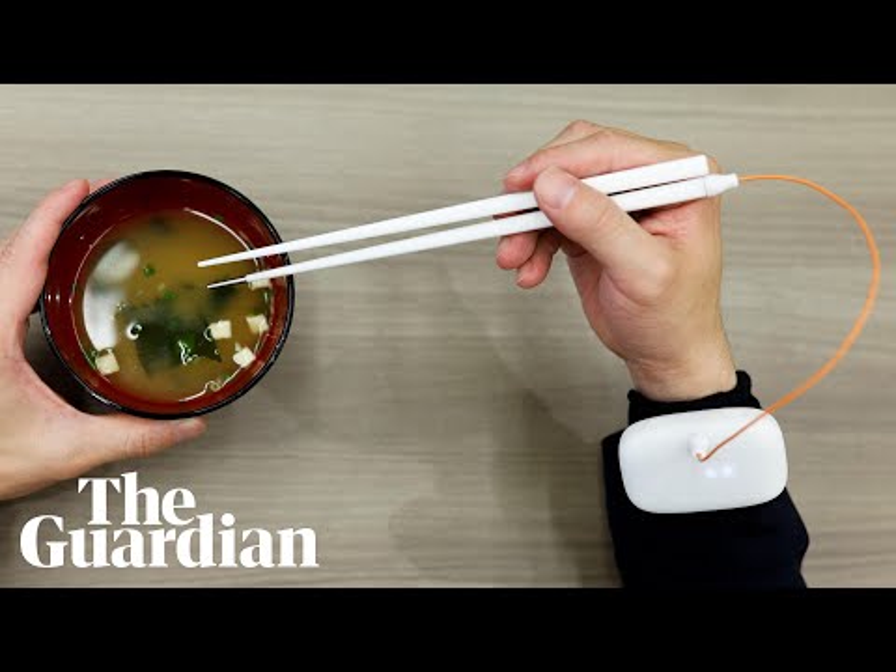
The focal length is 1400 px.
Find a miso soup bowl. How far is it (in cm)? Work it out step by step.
Location: (124, 211)
Edges: (60, 359), (249, 200)
Size in pixels = √((249 - 60)² + (359 - 200)²) = 247 px
True size ≈ 10.9 cm
Distance = focal length · true size / size in pixels = 1400 · 10.9 / 247 = 61.8 cm
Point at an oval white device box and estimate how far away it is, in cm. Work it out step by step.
Location: (693, 478)
Edges: (620, 465), (786, 456)
Size in pixels = √((786 - 620)² + (465 - 456)²) = 166 px
True size ≈ 7.5 cm
Distance = focal length · true size / size in pixels = 1400 · 7.5 / 166 = 63.3 cm
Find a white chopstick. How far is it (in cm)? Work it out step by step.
Location: (501, 226)
Edges: (210, 286), (736, 182)
Size in pixels = √((736 - 210)² + (286 - 182)²) = 536 px
True size ≈ 22.8 cm
Distance = focal length · true size / size in pixels = 1400 · 22.8 / 536 = 59.6 cm
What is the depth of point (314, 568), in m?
0.681
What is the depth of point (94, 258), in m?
0.630
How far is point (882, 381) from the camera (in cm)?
69.9
